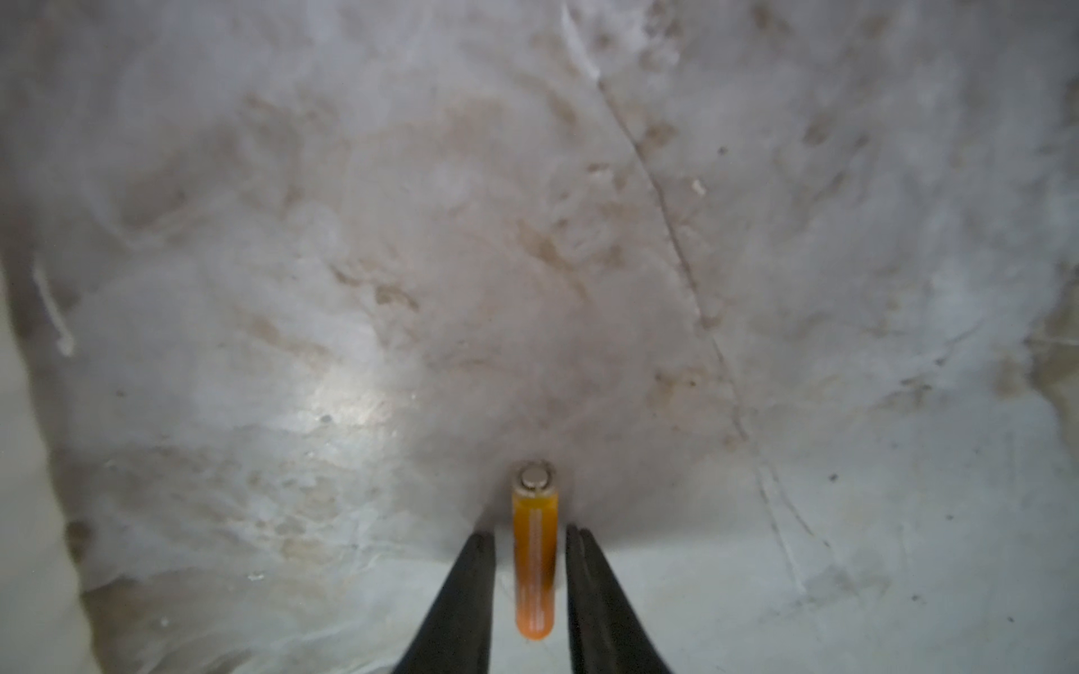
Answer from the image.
How long do you think the orange battery at x=534, y=481 is (m)? A rough figure will do.
Answer:
0.04 metres or so.
Tell me how far into the scene the orange battery at x=534, y=481 sits, measured from the camera. [m] A rough figure will do.
Answer:
Approximately 0.08 metres.
